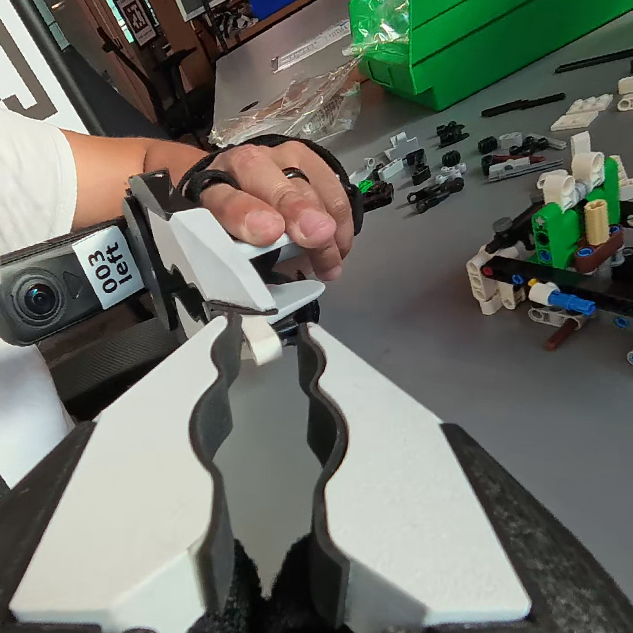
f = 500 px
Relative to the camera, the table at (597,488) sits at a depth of 164 millimeters.
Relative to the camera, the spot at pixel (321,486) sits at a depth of 80 millimeters.
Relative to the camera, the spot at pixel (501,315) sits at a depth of 251 millimeters.
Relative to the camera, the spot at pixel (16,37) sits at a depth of 630 millimeters.
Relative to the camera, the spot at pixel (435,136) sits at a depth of 474 millimeters.
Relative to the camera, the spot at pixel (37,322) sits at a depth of 244 millimeters.
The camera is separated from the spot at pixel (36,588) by 59 millimeters.
